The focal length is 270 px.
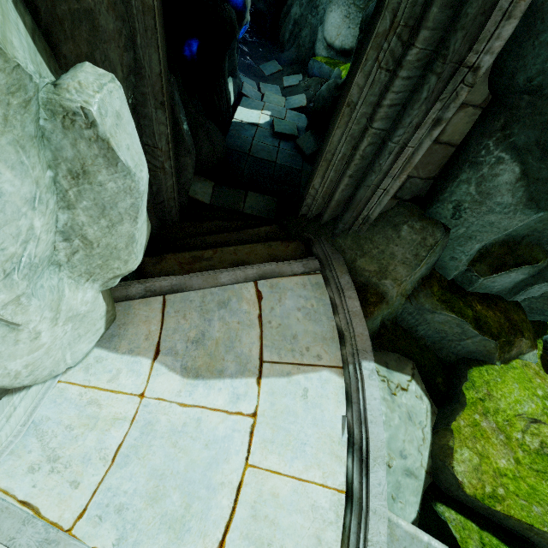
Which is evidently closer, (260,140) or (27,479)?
(27,479)

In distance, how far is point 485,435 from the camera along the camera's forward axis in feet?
14.9

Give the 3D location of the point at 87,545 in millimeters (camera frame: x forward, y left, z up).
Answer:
(2639, 1793, -2618)

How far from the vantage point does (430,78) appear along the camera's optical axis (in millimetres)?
2904

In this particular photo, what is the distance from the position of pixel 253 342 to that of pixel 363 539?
8.32 ft

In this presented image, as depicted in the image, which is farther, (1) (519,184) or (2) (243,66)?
(2) (243,66)

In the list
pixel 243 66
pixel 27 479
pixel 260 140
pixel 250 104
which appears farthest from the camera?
pixel 243 66

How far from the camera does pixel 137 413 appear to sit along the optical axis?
329 centimetres

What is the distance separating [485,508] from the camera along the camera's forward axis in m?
4.16

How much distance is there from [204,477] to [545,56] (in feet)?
17.6

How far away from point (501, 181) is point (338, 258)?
8.11 ft

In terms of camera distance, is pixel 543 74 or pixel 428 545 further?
pixel 428 545

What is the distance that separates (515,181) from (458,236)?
1127 millimetres

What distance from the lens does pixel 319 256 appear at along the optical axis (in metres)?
5.12

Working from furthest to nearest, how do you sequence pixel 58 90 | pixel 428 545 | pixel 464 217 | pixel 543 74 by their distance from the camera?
pixel 464 217 → pixel 428 545 → pixel 543 74 → pixel 58 90

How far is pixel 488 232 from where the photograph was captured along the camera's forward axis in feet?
13.0

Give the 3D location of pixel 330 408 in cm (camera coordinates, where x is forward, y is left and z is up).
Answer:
(380, -79, -186)

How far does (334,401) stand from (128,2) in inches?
202

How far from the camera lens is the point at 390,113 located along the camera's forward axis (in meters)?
3.47

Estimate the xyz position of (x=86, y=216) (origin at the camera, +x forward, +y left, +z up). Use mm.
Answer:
(2100, 1440, 443)

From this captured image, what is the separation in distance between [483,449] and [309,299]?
369 centimetres

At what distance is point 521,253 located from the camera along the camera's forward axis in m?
4.63

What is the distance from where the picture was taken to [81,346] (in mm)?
3289
